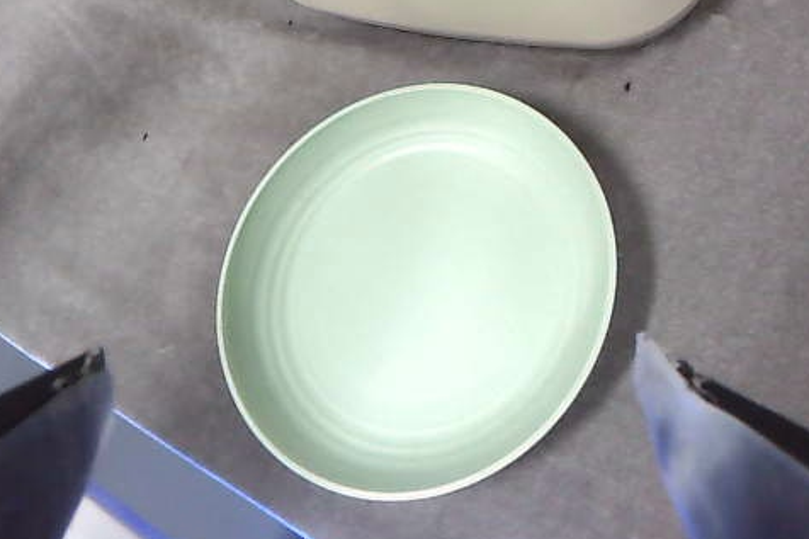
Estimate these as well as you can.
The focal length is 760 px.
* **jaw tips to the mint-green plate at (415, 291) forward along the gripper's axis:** 22.3 cm
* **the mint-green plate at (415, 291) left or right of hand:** Right
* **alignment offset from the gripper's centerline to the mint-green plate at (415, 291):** 1.7 cm right, then 9.6 cm down
